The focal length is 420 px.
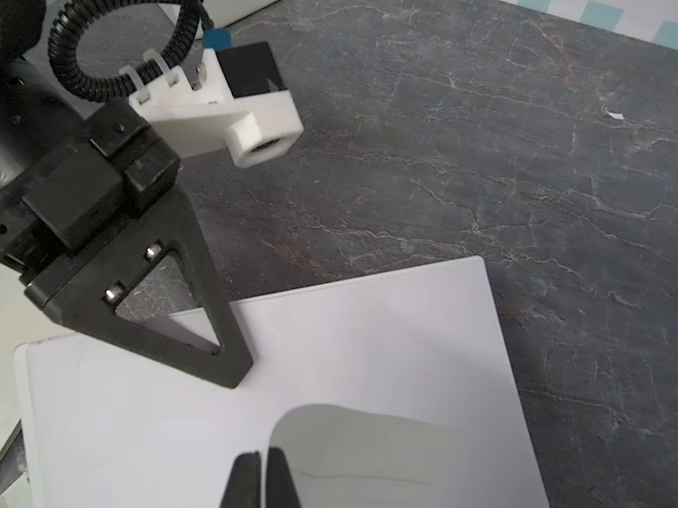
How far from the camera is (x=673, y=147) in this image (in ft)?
1.142

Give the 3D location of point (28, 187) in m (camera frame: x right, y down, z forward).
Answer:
(-0.104, -0.021, 0.123)

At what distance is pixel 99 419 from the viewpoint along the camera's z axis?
16.3 centimetres

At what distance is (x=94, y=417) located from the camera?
16.3 cm

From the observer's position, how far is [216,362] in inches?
6.64

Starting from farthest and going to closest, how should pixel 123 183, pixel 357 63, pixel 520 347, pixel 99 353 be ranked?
1. pixel 357 63
2. pixel 520 347
3. pixel 99 353
4. pixel 123 183

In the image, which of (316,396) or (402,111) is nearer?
(316,396)

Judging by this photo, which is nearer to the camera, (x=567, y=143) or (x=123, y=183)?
(x=123, y=183)

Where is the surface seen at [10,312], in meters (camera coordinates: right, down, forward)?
(-0.247, 0.041, 0.275)

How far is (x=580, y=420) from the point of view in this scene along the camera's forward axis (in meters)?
0.248

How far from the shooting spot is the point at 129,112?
0.143m

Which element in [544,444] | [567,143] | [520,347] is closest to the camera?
[544,444]

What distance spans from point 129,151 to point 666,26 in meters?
0.480

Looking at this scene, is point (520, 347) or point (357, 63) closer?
point (520, 347)

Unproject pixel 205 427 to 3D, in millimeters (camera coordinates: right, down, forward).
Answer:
(-57, 69, 170)

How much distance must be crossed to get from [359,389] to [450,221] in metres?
0.167

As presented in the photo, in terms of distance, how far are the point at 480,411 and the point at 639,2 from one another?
0.407 meters

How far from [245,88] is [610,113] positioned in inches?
12.08

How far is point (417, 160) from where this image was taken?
348 millimetres

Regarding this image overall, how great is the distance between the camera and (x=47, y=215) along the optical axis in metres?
0.122

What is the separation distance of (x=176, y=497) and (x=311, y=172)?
24.2 cm

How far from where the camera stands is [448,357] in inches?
7.90

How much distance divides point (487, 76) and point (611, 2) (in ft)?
0.466
